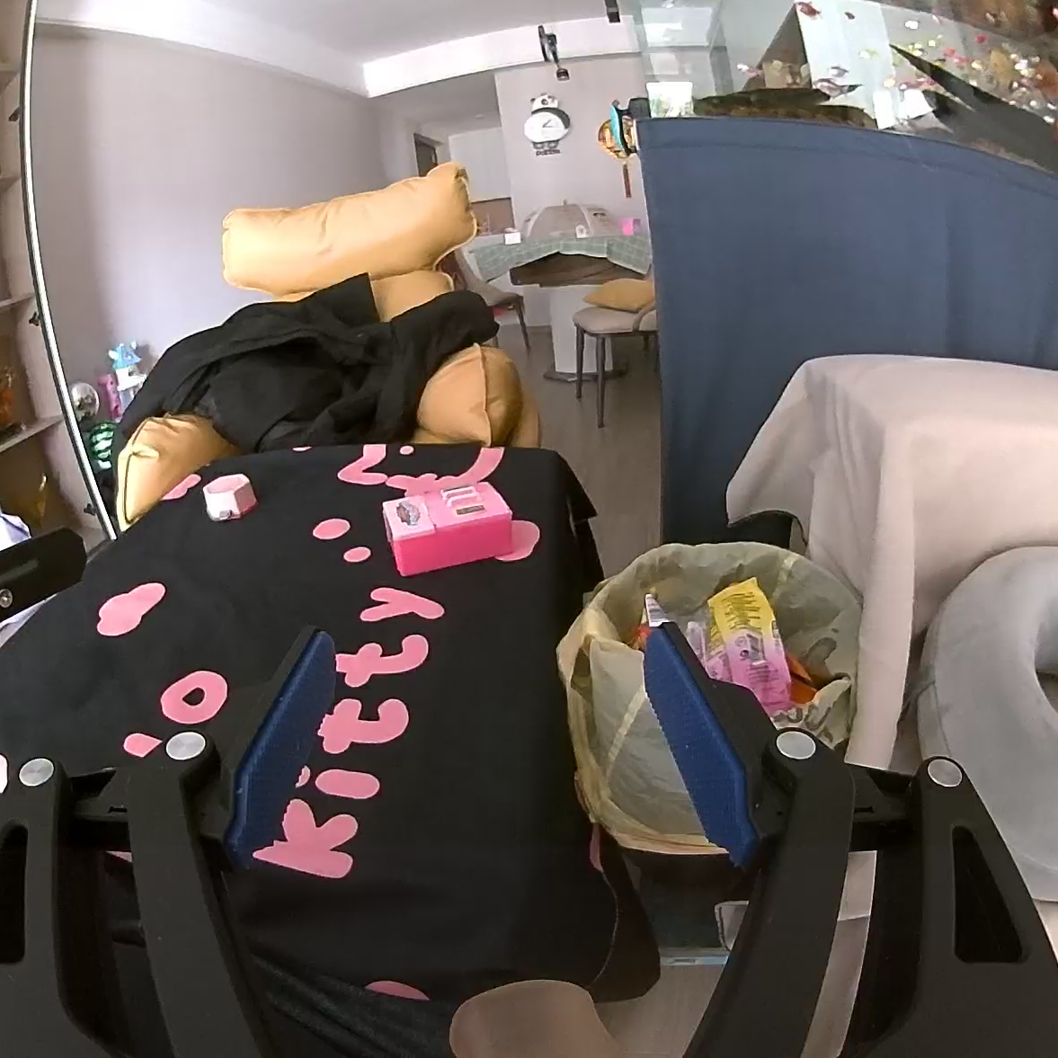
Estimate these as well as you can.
Prompt: In this picture, how far from the camera is the pink box at pixel 440,528 in inches?
Response: 19.1

Prompt: Sanity check: how long is the pink box at pixel 440,528 really in inches?
Response: 4.4

Prompt: How much jaw opening does the pink box at pixel 440,528 require in inches?
Response: 2.9

Prompt: Find the depth of the pale plastic trash bag at pixel 630,784. Use inches.
Response: 12.1

